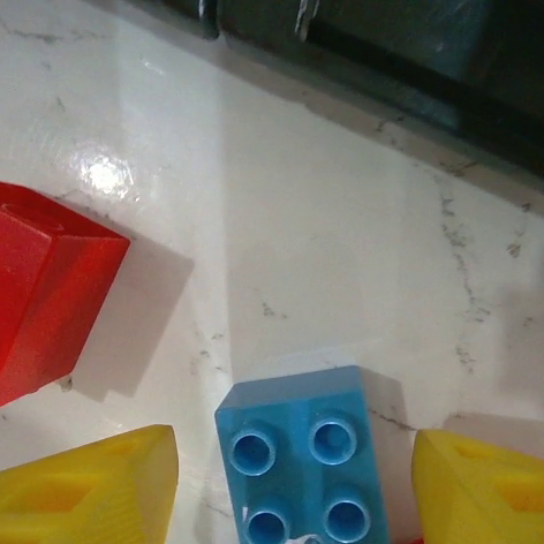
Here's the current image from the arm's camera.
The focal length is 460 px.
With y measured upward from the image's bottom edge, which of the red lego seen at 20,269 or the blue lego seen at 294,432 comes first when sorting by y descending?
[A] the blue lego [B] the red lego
B
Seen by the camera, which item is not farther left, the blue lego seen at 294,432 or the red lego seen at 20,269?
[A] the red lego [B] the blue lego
B
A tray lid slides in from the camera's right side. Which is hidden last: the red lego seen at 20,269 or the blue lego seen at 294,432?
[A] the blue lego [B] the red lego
B
